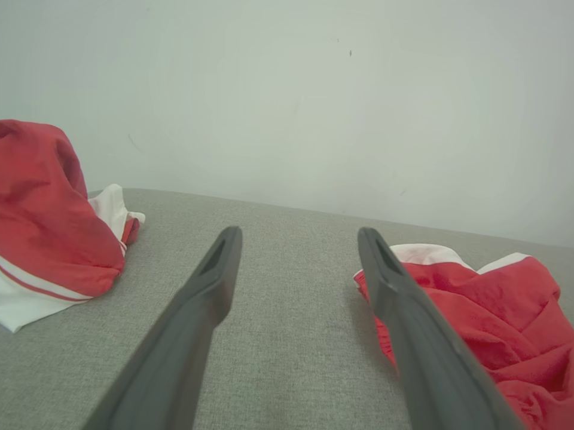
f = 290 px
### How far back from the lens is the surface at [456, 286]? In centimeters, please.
Estimated at 26.5 cm.

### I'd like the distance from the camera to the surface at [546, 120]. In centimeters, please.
It's about 58.7 cm away.

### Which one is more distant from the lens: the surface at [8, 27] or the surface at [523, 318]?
Looks like the surface at [8, 27].

